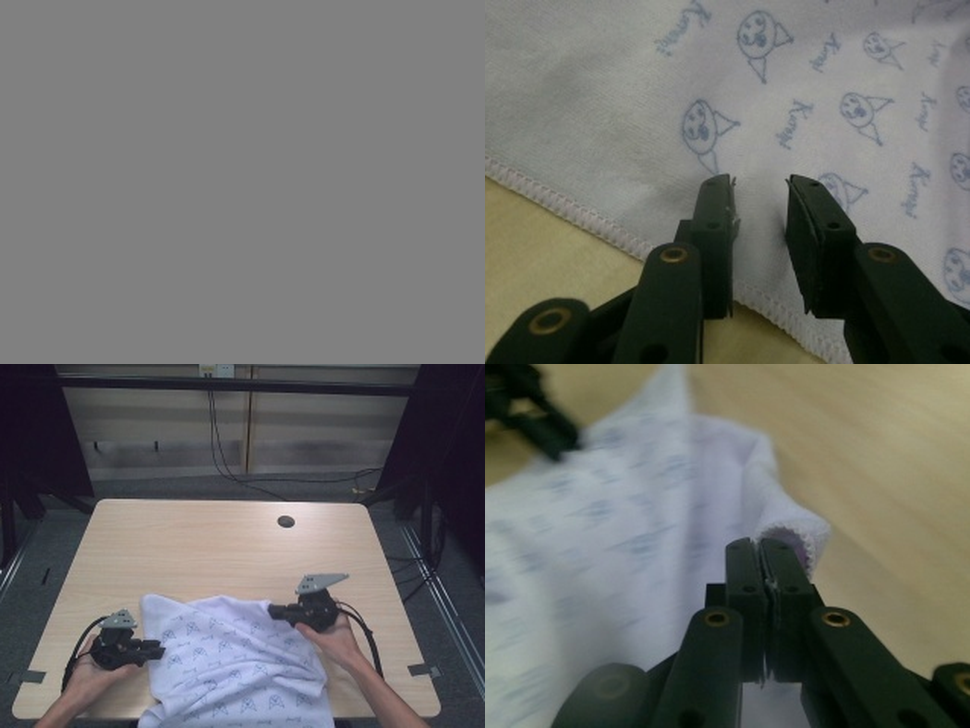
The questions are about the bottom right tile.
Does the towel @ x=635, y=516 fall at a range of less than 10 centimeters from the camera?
no
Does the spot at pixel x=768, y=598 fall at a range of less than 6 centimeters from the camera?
no
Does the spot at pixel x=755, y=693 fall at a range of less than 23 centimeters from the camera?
yes
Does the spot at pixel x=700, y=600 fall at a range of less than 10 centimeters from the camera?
no
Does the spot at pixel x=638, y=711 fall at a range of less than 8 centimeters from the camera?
yes
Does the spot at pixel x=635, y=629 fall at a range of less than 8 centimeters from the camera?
no
